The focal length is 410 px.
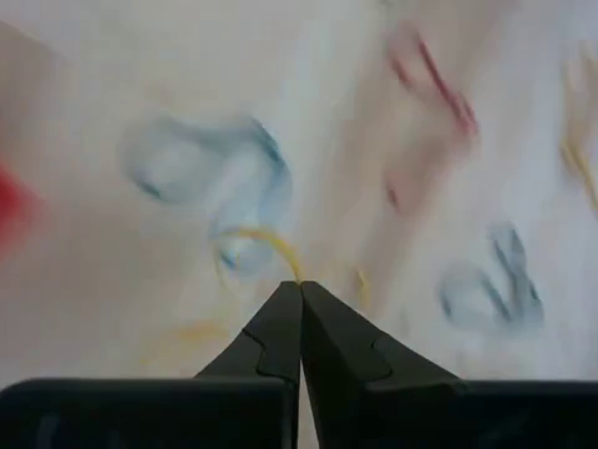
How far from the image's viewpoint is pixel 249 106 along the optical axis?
0.731 ft

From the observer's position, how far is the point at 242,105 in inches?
8.70

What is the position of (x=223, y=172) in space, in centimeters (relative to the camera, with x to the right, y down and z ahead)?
(-4.2, -2.8, 21.8)

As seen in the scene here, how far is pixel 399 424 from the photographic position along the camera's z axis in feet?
0.159

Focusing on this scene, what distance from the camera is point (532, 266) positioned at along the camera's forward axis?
1.059 ft

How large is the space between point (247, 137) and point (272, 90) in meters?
0.031

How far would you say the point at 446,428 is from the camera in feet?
0.129

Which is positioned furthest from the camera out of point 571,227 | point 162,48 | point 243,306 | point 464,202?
point 571,227

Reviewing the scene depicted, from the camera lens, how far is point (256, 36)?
0.223 meters

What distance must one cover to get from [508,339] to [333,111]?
21.7cm

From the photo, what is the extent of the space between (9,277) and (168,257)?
0.074 metres

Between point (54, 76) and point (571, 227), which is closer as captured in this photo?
point (54, 76)

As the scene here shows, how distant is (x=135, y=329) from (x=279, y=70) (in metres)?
0.162

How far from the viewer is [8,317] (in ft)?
0.580

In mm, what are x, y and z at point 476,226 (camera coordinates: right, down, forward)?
(124, 1, 297)

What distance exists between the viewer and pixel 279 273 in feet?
0.771

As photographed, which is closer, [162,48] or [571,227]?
[162,48]
